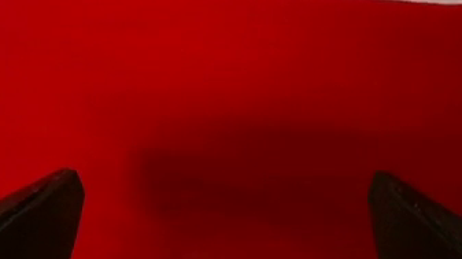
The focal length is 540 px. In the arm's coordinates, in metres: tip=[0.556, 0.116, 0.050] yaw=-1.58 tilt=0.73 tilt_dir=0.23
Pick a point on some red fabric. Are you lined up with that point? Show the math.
Red fabric: at (226, 118)
Spot straight below the gripper: (245, 159)
Error right in the image ≈ -0.006 m
Error up in the image ≈ 0.013 m
Image right, in the arm's axes = (cos(yaw), sin(yaw)) = (cos(-1.58), sin(-1.58)) = (-0.009, -1.000)
Image up, in the arm's axes = (-sin(yaw), cos(yaw)) = (1.000, -0.009)
Move = error right * image right + error up * image up = -0.006 * (-0.009, -1.000) + 0.013 * (1.000, -0.009) = (0.013, 0.006) m
Target = tip + move = (0.556, 0.116) + (0.013, 0.006) = (0.569, 0.122) m
Length of the move = sqrt(0.013^2 + 0.006^2) = 0.014 m
Lined up (within 0.02 m)? 0.014 < 0.02, so yes
